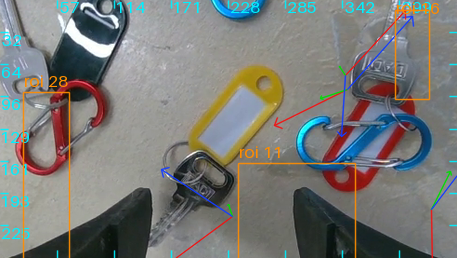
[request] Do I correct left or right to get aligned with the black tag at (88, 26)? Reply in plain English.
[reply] In this image, the black tag at (88, 26) sits on the gripper's left.
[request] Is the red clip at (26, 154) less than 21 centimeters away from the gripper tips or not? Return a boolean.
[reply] True
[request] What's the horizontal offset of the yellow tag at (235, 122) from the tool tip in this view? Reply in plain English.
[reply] For the fingers to line up with the yellow tag at (235, 122), the hand should shift 0.6 centimeters right.
